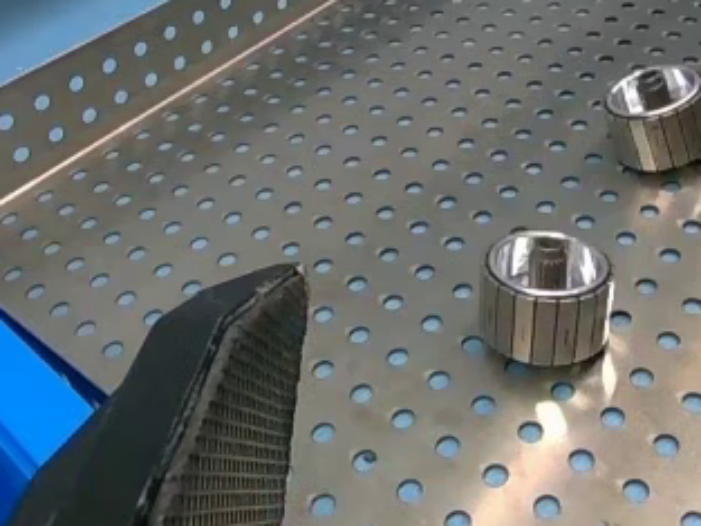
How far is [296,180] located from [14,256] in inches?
3.97

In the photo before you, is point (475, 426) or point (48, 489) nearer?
point (48, 489)

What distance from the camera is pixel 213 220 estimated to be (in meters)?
0.32

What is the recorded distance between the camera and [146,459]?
0.07 metres

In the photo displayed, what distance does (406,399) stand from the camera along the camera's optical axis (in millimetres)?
242

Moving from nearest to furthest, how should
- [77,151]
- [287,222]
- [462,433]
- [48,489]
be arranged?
[48,489] < [462,433] < [287,222] < [77,151]

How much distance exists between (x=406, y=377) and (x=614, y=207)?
0.09 m

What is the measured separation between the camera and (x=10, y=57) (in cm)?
44.5

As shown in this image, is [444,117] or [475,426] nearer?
[475,426]

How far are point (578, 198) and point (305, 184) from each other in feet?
0.33

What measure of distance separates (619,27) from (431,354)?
7.62 inches

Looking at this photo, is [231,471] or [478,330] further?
[478,330]

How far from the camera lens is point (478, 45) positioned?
1.222ft

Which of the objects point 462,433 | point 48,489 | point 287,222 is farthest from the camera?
point 287,222

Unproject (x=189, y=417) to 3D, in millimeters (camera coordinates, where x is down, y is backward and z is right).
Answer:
(12, -74, -13)

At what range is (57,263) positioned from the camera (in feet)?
1.04

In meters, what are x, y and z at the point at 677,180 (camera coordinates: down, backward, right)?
(-0.027, -0.285, 0.110)

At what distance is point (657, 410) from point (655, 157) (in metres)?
0.10

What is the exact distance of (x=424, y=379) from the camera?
9.70 inches

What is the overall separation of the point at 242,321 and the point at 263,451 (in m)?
0.01

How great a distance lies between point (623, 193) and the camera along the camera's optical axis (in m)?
0.29

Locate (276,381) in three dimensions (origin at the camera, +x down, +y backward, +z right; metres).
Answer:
(0.012, -0.097, -0.007)

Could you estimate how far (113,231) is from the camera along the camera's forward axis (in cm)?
32.5
